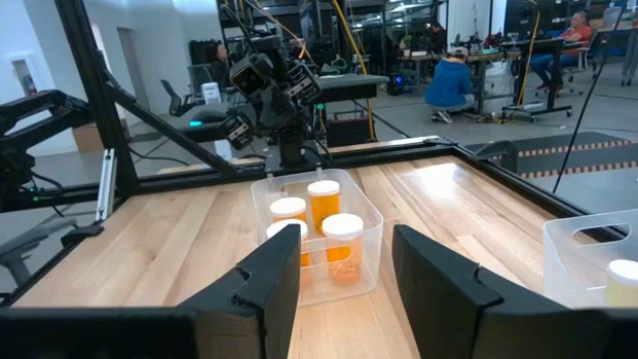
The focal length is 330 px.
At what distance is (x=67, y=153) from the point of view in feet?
11.894

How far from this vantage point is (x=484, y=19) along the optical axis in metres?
4.028

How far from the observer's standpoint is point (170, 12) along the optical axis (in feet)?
13.931

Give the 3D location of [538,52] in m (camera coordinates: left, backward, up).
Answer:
(-2.514, -3.767, 1.445)

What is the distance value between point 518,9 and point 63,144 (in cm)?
527.4

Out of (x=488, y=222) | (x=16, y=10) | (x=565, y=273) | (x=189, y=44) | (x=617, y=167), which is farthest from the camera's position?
(x=189, y=44)

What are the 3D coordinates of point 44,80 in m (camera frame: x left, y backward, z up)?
(2.880, -3.469, 1.036)

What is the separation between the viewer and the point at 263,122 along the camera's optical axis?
20.83 inches

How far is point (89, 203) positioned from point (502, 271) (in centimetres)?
76.3

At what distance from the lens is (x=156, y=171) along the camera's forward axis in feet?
2.611

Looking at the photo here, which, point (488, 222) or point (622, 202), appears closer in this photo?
point (488, 222)

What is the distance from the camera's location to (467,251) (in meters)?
0.407

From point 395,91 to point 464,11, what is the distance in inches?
50.66

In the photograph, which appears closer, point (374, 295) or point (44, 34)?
point (374, 295)

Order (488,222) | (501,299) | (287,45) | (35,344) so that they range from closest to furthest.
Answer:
(35,344) → (501,299) → (488,222) → (287,45)

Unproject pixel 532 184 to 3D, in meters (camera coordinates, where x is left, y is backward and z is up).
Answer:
(-0.341, -0.528, -0.008)

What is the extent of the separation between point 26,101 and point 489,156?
3.228 ft

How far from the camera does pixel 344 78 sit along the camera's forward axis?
1245 mm

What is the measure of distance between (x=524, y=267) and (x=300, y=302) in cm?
25.2

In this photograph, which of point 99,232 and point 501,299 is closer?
point 501,299

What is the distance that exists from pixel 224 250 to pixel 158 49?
4728 millimetres

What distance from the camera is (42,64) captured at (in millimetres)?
3425

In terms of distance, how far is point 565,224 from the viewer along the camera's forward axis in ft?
0.987
